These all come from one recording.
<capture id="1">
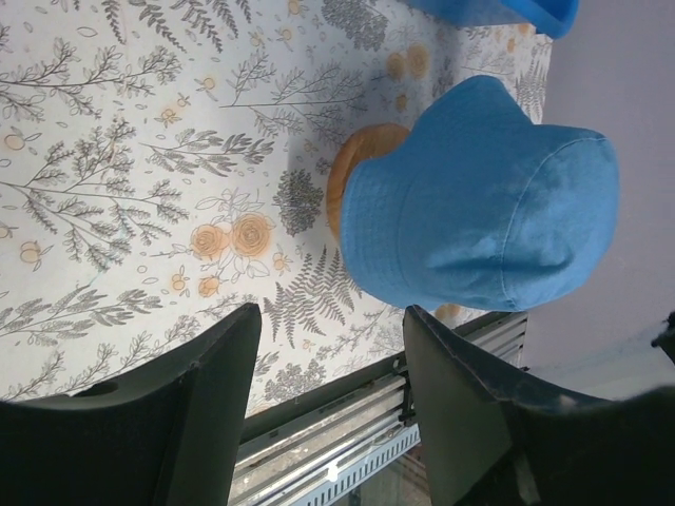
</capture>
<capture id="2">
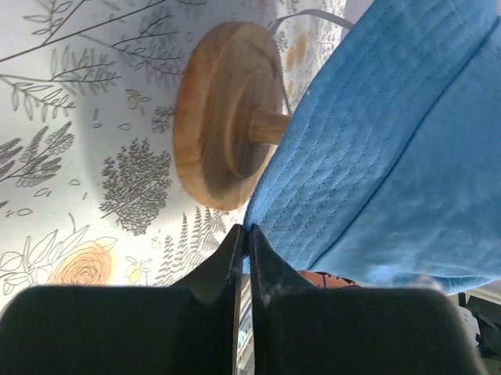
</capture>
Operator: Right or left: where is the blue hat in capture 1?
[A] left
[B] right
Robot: [B]
